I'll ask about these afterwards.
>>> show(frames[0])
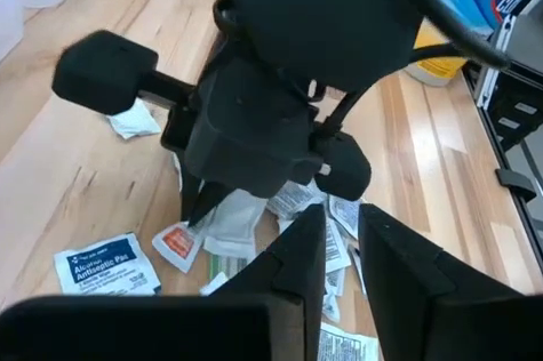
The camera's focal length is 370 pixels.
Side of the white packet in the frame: left.
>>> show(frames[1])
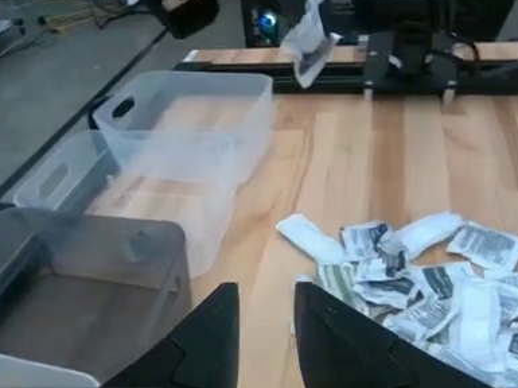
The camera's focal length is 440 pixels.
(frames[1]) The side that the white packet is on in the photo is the right.
